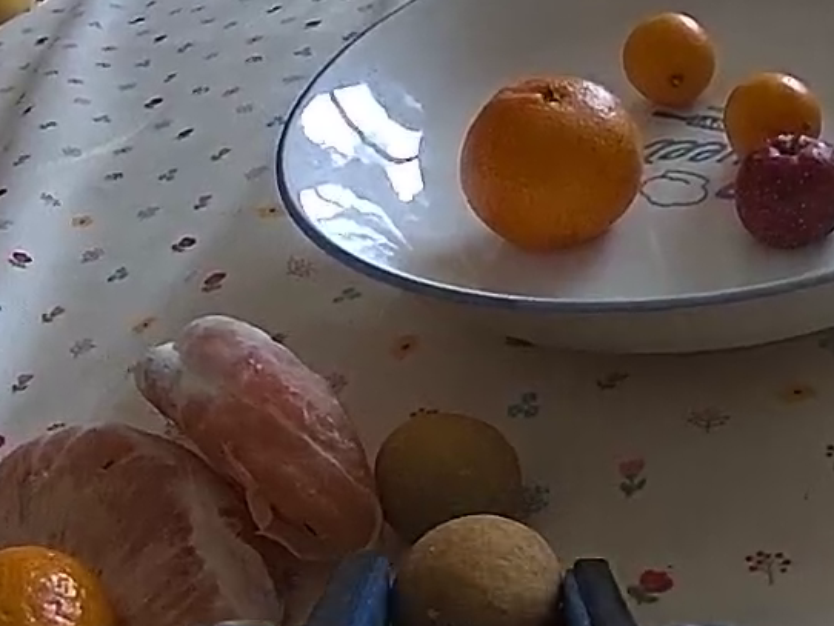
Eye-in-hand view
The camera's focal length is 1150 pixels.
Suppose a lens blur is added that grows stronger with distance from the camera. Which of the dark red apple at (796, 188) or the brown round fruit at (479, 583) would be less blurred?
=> the brown round fruit
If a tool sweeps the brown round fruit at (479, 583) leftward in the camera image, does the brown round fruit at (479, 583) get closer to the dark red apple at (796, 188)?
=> no
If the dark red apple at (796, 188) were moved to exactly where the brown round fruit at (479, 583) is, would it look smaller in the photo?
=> no
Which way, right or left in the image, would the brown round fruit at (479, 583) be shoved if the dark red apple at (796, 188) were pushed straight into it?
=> left
